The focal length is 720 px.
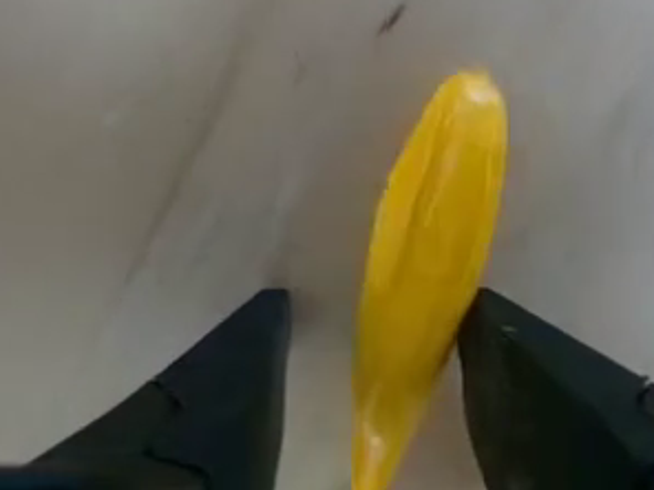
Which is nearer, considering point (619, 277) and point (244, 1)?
point (244, 1)

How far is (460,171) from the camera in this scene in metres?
0.091

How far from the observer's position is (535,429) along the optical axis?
66 millimetres

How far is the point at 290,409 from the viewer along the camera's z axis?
0.410ft

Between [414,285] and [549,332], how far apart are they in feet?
0.059

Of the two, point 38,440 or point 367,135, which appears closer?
point 367,135

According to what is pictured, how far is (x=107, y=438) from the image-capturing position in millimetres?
62

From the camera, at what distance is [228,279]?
0.370ft

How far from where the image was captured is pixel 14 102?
0.097 m

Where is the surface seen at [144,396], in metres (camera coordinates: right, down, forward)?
(-0.018, 0.015, 0.071)

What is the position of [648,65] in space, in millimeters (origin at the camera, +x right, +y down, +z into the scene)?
(45, -25, 101)

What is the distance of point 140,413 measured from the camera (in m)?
0.067

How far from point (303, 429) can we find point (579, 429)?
6.9 cm

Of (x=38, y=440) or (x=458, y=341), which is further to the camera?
(x=38, y=440)

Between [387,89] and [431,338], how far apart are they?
0.035 meters

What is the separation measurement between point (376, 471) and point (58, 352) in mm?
55

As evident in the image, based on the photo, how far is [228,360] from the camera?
7.8 cm

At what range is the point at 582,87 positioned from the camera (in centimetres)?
10.2

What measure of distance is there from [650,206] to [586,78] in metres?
0.024

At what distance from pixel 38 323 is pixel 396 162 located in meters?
0.063

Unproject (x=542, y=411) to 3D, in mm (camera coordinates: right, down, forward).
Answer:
(20, 15, 69)
